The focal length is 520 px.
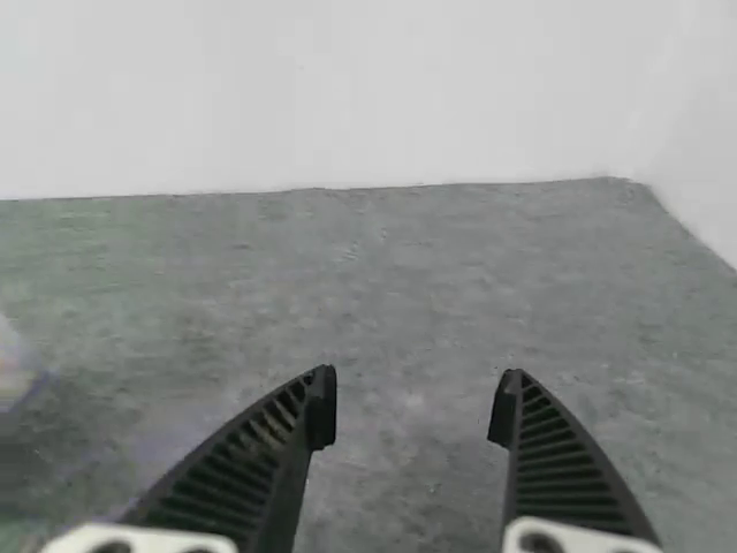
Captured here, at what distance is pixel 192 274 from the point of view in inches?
16.85

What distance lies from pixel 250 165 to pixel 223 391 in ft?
0.862

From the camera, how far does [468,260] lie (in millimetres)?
482

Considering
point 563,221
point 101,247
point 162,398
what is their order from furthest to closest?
1. point 563,221
2. point 101,247
3. point 162,398

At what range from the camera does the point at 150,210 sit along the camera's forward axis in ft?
1.615

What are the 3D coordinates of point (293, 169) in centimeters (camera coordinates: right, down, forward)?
(-8.9, -11.2, 53.8)

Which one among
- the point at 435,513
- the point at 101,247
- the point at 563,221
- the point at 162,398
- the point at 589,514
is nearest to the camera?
the point at 589,514

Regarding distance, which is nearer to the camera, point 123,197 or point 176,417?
point 176,417

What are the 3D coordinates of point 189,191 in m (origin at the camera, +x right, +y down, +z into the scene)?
(-0.191, -0.086, 0.523)

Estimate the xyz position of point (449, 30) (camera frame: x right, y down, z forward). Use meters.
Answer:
(0.064, -0.227, 0.478)

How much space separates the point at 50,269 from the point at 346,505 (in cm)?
30.4

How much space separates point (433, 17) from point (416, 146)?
125 mm

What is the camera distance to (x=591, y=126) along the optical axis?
587 millimetres

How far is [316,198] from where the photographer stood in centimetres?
53.8

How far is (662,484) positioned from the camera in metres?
0.323

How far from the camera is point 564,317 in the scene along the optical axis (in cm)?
43.3

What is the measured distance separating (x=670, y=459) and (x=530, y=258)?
0.213m

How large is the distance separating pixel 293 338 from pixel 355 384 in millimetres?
62

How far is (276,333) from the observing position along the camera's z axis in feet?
1.268

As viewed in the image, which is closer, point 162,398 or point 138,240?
point 162,398

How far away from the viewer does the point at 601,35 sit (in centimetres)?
52.0

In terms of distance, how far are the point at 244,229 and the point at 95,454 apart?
238 millimetres

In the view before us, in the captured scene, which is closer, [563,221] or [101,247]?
[101,247]
